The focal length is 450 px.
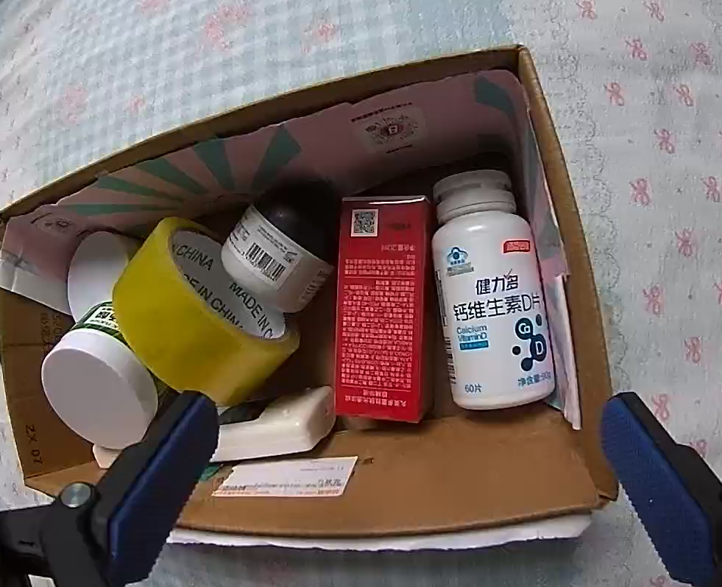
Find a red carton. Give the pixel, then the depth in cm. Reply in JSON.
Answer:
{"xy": [383, 309], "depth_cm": 19.6}

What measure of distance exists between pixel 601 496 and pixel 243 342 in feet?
0.485

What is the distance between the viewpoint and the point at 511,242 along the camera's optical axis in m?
0.173

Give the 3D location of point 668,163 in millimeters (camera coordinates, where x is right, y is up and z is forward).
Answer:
(161, 67, 190)

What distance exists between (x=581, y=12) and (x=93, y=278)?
0.328 m

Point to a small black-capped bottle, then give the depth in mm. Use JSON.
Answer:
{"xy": [278, 250], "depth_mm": 201}

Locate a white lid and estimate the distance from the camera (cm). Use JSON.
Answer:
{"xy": [98, 382], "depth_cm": 19.1}

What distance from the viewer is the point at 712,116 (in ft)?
0.592

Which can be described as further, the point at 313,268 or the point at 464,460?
the point at 313,268

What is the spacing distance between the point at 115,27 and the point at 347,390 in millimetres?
375

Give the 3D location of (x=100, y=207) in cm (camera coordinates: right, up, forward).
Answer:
(-14.0, 4.3, 20.8)

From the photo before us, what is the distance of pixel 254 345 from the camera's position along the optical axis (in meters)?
0.191

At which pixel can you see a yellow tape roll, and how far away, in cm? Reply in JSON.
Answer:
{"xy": [186, 325], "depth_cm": 17.9}

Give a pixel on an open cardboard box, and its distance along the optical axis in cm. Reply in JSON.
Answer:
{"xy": [451, 479], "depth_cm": 15.2}

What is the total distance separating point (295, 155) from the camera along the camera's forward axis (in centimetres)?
18.6

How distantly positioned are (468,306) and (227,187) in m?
0.126

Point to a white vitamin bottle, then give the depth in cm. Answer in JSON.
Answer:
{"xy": [491, 294], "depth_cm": 17.3}

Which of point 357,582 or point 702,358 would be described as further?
point 357,582

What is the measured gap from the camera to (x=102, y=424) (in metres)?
0.202

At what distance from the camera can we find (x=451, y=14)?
225mm

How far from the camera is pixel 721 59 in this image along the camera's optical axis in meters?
0.175

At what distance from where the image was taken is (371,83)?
0.466ft
